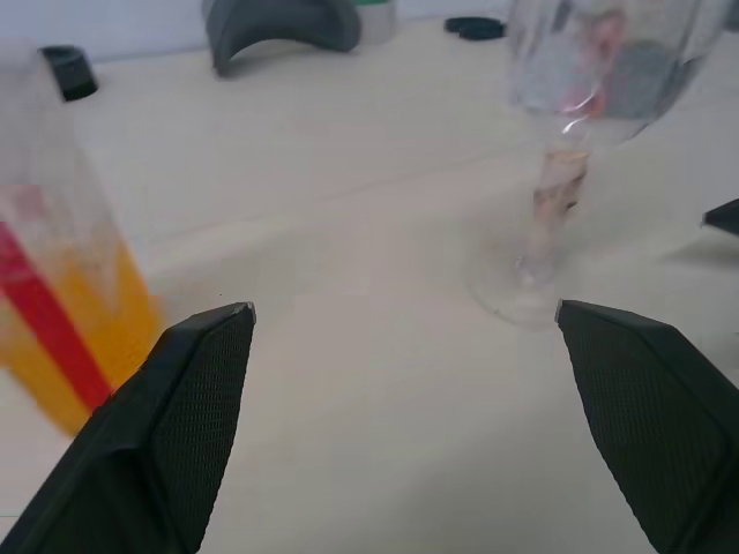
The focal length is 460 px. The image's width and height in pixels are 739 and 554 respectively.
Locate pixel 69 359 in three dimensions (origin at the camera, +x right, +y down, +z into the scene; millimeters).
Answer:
(-98, 26, 147)

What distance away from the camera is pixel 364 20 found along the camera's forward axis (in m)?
0.52

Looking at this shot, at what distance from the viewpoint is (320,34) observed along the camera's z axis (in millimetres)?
501

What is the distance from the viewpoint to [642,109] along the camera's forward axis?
16.3 centimetres

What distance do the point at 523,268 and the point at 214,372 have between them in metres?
0.20

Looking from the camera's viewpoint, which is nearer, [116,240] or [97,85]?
[116,240]

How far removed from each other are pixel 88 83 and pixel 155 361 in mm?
473

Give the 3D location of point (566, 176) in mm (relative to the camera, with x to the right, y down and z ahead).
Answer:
(86, -46, 197)

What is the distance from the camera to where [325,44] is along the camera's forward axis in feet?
1.68

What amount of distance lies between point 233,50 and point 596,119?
1.364ft

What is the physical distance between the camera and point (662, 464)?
0.07 meters

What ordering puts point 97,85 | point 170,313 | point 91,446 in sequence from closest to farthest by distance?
point 91,446 → point 170,313 → point 97,85

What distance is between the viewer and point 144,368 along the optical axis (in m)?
0.07

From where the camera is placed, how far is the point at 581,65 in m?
0.16

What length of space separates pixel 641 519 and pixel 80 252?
158 mm

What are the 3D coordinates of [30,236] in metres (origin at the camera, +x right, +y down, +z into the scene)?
(-0.093, -0.012, 0.122)

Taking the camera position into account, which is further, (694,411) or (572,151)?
(572,151)

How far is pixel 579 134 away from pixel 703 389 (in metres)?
0.14

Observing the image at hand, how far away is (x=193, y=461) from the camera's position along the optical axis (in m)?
0.07

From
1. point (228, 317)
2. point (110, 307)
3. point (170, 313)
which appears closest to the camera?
point (228, 317)

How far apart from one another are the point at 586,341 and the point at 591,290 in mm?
161

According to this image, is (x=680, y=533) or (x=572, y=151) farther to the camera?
(x=572, y=151)

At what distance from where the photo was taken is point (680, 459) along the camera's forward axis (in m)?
0.06
